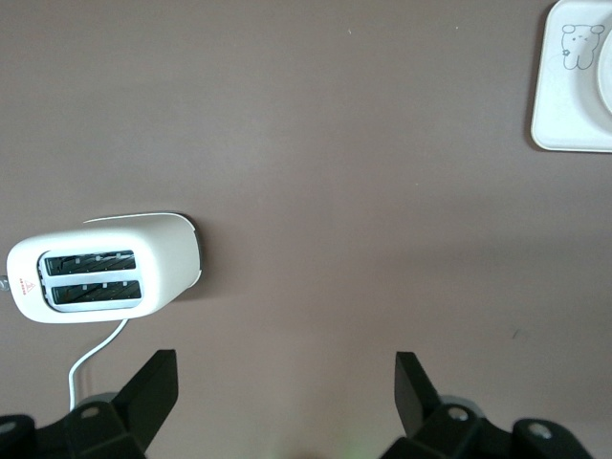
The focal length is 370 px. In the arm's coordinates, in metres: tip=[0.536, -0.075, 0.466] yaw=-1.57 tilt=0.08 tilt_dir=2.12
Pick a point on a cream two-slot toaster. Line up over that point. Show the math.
Cream two-slot toaster: pixel (105, 268)
Going straight down, the gripper lands at: (321, 234)
Error right in the picture ≈ -0.297 m
Error up in the picture ≈ -0.027 m
Picture right, in the arm's axes = (cos(yaw), sin(yaw)) = (cos(-1.57), sin(-1.57)) = (0.001, -1.000)
Picture up, in the arm's axes = (-sin(yaw), cos(yaw)) = (1.000, 0.001)
Move = error right × picture right + error up × picture up = -0.297 × (0.001, -1.000) + (-0.027) × (1.000, 0.001) = (-0.027, 0.297) m
Goal = tip + move = (0.536, -0.075) + (-0.027, 0.297) = (0.509, 0.222) m
Distance to move = √((-0.027)² + 0.297²) = 0.298 m
Lined up to begin with (within 0.02 m)? 0.298 ≥ 0.02, so no
